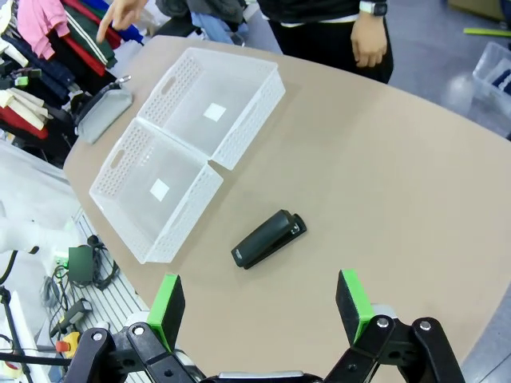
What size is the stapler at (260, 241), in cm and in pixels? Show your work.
Actual size ≈ 11.9 cm
Endpoints: (234, 259), (298, 217)
Size in pixels = sqrt((298 - 234)^2 + (259 - 217)^2) = 77 px
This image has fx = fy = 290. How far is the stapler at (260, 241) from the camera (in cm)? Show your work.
Distance = focal length * actual size / size in pixels = 290 * 11.9 / 77 = 44.8 cm
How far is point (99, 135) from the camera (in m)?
0.83
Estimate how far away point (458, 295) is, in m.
0.31
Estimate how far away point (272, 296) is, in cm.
43.0
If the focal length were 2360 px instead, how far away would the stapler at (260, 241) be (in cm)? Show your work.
Distance = focal length * actual size / size in pixels = 2360 * 11.9 / 77 = 364.7 cm
